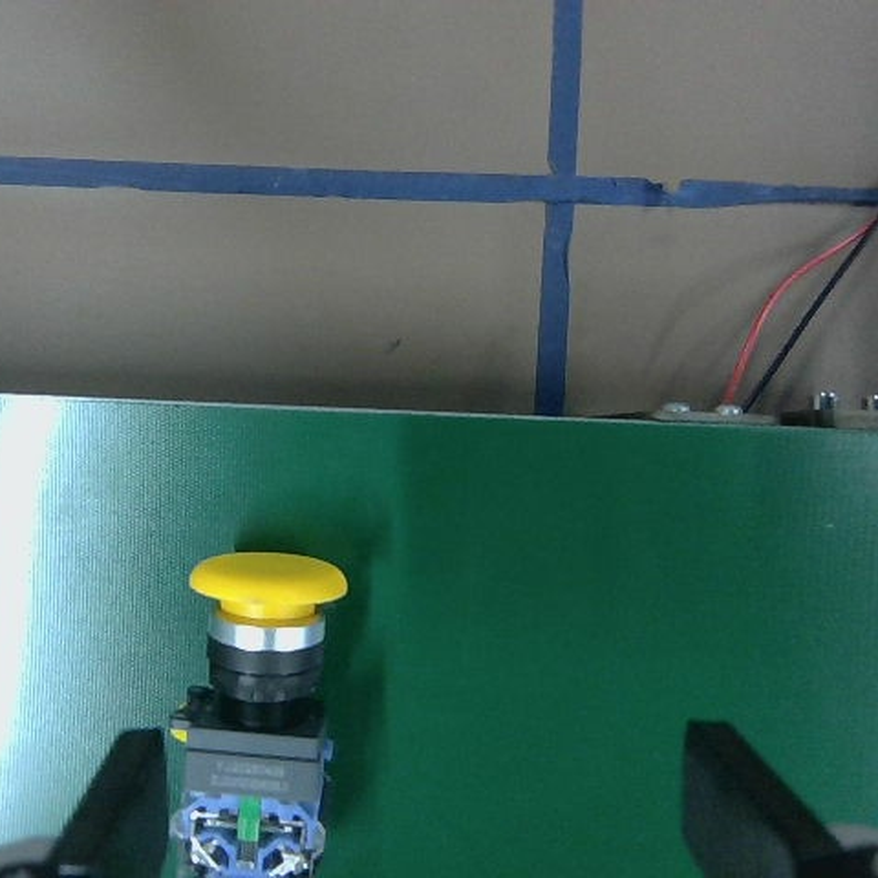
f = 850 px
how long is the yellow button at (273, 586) about 0.038 meters
